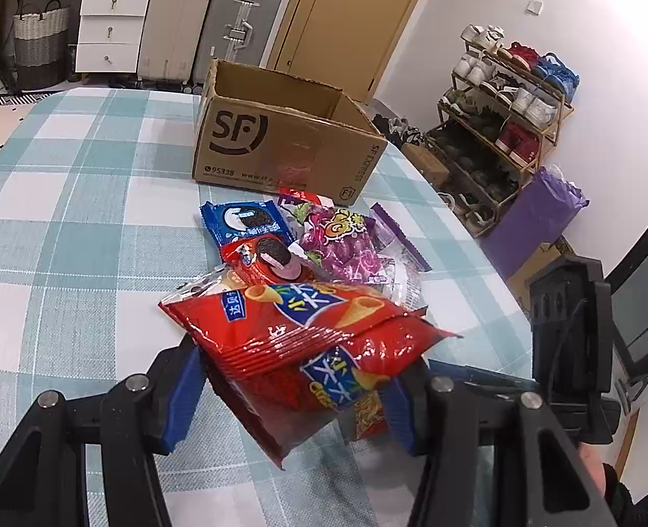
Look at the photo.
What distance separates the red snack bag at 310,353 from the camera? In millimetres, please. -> 95
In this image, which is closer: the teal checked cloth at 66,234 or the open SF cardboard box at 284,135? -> teal checked cloth
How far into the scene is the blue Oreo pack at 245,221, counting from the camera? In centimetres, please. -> 28.1
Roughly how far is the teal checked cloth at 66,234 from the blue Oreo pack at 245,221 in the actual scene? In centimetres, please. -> 17.1
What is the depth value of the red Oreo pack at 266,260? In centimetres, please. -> 25.7
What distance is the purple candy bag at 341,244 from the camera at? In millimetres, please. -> 254
